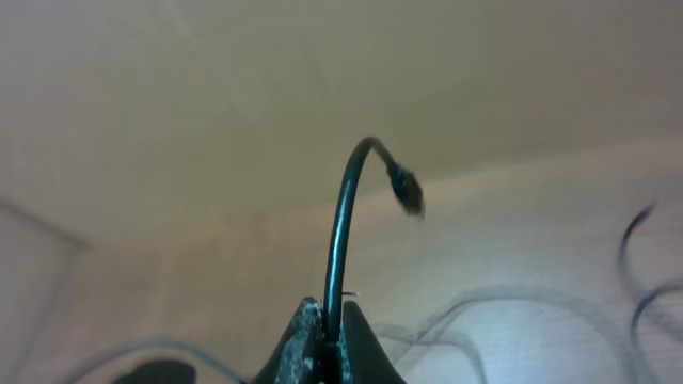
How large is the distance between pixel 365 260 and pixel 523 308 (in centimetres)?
26.0

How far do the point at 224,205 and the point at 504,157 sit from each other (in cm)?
59.8

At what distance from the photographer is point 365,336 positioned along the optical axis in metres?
0.071

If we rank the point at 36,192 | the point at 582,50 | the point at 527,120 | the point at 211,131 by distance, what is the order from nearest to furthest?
the point at 582,50 → the point at 527,120 → the point at 211,131 → the point at 36,192

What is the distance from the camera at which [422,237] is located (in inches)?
24.19

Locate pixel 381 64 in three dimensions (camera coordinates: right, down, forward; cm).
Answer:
(6.1, -17.9, 49.2)

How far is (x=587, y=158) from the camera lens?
1.898ft

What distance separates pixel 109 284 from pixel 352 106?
0.766 meters

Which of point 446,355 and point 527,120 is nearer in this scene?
point 446,355

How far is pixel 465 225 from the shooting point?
0.595m

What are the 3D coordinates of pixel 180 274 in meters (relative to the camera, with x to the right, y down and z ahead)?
(-0.358, 0.192, 0.784)

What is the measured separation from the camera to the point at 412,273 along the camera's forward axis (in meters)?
0.584

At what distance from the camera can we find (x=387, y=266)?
60.8 centimetres

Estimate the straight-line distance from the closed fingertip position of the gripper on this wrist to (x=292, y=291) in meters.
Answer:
0.584

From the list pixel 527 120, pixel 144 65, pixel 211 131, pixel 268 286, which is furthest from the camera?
pixel 268 286

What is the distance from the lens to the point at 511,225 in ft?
1.856

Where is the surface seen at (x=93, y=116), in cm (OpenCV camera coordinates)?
(-42.1, -12.6, 58.9)

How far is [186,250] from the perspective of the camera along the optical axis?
0.822 metres

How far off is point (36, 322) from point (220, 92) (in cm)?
81.3

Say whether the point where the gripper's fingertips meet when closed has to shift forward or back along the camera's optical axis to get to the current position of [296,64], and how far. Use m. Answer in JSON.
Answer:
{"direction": "forward", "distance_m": 0.402}

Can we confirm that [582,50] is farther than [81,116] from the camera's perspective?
No

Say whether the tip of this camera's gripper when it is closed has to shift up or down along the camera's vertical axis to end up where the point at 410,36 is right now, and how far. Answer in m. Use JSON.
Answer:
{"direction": "up", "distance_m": 0.238}

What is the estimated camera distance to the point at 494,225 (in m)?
0.576

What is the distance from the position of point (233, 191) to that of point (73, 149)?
0.307m

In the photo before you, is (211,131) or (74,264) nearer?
(211,131)

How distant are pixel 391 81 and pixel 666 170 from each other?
0.442m

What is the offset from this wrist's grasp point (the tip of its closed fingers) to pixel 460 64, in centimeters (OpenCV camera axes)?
(17.2, -21.2, 39.0)
